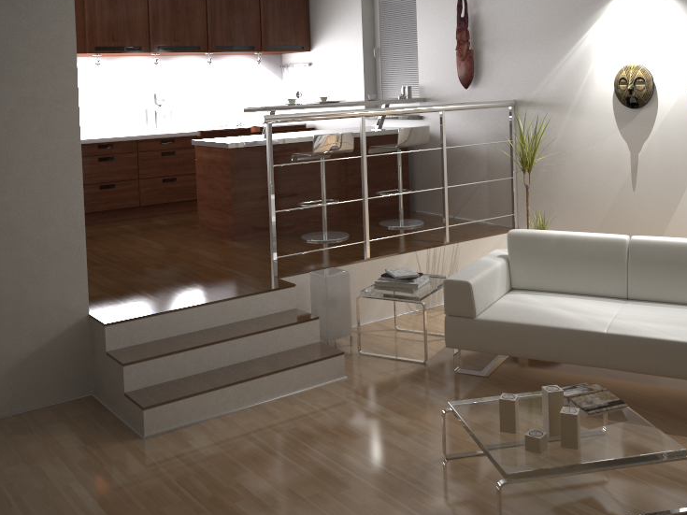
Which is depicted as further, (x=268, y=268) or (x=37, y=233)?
(x=268, y=268)

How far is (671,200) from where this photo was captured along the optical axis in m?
5.51

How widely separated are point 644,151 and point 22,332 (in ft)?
13.4

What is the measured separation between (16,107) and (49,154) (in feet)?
1.01

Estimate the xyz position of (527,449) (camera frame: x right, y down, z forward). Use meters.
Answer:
(0.71, 0.73, 3.33)

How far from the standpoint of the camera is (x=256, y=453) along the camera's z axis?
4.00 meters

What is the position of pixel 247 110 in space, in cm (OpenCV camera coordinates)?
(-75, -114, 632)

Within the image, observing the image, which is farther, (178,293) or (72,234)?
(178,293)

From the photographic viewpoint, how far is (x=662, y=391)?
14.8 ft

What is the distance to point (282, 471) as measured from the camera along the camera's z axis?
12.5 ft

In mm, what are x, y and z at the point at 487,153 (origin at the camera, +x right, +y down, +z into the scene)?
(1211, -866, 6832)

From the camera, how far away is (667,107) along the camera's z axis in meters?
5.38

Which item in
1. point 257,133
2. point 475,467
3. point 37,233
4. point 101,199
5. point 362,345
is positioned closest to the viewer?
point 475,467

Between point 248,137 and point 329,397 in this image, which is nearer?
point 329,397

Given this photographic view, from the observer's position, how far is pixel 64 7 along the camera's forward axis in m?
4.33

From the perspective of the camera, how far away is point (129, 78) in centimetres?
825

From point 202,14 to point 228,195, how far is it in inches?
93.6

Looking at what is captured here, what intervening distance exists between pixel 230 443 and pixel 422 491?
3.32 ft

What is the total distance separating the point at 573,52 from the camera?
19.4 feet

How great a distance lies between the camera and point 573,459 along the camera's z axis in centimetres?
325

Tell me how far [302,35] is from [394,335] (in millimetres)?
4241

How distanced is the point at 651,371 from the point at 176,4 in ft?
18.5

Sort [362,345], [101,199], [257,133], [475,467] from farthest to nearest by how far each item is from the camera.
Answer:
[257,133] > [101,199] > [362,345] > [475,467]
